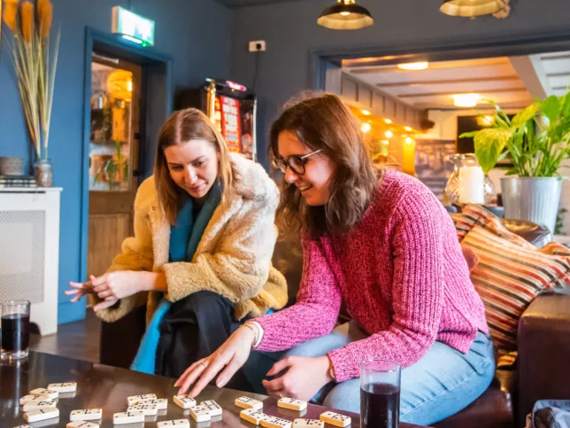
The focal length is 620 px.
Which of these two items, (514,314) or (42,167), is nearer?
(514,314)

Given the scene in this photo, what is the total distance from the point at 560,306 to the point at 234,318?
0.93 metres

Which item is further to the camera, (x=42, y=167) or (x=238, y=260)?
(x=42, y=167)

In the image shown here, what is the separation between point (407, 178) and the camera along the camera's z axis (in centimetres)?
145

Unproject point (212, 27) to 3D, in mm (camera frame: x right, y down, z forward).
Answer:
(-654, -1692, 5576)

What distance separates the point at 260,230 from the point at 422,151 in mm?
9889

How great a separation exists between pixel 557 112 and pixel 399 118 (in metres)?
6.84

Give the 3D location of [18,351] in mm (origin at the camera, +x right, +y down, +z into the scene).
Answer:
(-602, 310, 1382)

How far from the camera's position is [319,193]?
4.54 feet

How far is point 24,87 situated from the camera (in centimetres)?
374

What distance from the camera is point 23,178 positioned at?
351cm

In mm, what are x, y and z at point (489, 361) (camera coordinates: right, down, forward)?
(494, 357, 1490)

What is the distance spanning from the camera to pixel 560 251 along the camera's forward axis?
77.8 inches

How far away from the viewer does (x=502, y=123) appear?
315 cm

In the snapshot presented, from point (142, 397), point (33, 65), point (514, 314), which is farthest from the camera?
point (33, 65)

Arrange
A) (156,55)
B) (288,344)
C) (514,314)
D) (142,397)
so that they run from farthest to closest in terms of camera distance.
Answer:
1. (156,55)
2. (514,314)
3. (288,344)
4. (142,397)

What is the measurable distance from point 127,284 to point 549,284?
1.22m

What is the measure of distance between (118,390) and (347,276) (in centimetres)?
61

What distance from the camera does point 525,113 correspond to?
3.00 metres

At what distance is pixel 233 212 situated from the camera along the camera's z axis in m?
1.93

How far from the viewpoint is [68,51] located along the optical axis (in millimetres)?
4100

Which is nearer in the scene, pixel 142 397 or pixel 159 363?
pixel 142 397

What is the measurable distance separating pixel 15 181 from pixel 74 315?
1110 mm
